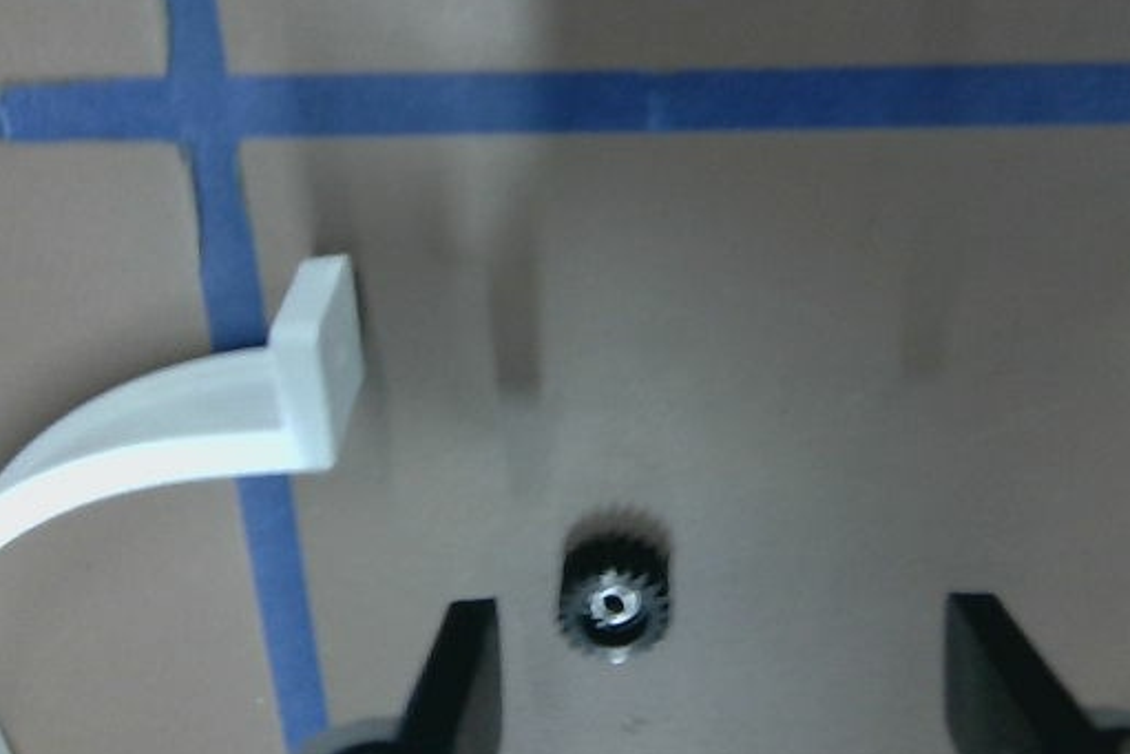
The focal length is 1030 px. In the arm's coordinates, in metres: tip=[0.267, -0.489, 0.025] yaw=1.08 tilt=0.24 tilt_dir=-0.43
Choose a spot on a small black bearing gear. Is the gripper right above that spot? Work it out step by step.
Small black bearing gear: pixel (613, 609)
Going straight down, the gripper lands at: (704, 517)
Error right in the image ≈ -0.018 m
Error up in the image ≈ -0.015 m
Image right, in the arm's axes = (cos(yaw), sin(yaw)) = (cos(1.08), sin(1.08)) = (0.471, 0.882)
Image up, in the arm's axes = (-sin(yaw), cos(yaw)) = (-0.882, 0.471)
Move = error right × image right + error up × image up = -0.018 × (0.471, 0.882) + (-0.015) × (-0.882, 0.471) = (0.005, -0.023) m
Target = tip + move = (0.267, -0.489) + (0.005, -0.023) = (0.272, -0.512) m
Length of the move = √(0.005² + (-0.023)²) = 0.024 m
Lined up (within 0.02 m)? 0.024 ≥ 0.02, so no
